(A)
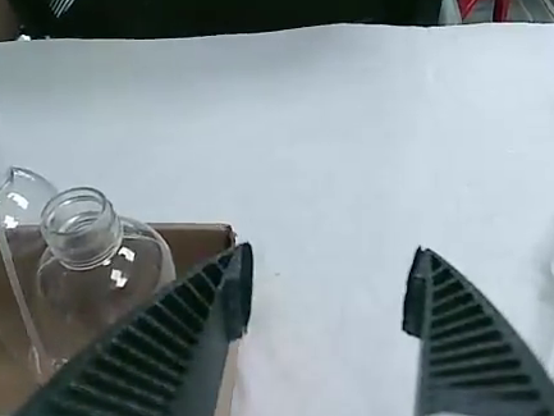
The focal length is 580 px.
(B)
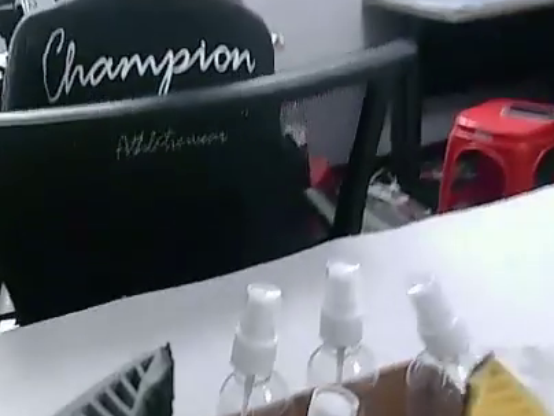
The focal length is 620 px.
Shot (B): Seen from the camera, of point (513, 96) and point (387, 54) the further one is point (513, 96).
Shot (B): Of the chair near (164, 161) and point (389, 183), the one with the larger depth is point (389, 183).
